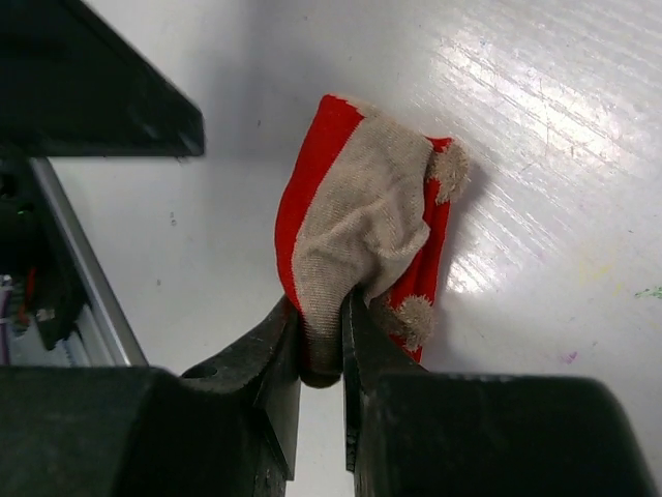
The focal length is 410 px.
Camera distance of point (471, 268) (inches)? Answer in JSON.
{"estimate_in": 5.3}

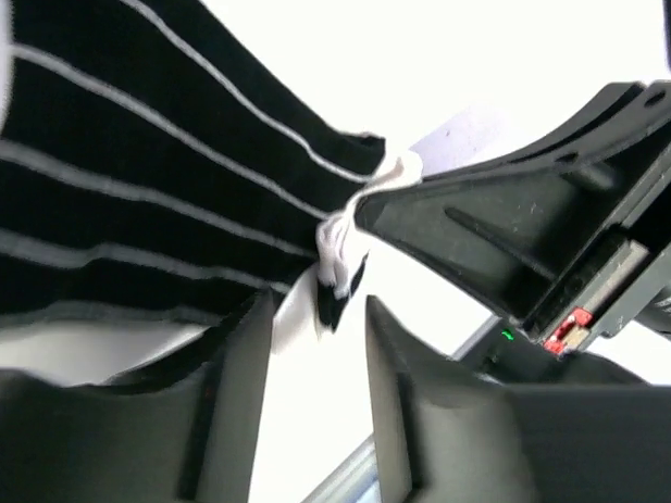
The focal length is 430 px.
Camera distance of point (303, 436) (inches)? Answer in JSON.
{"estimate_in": 9.9}

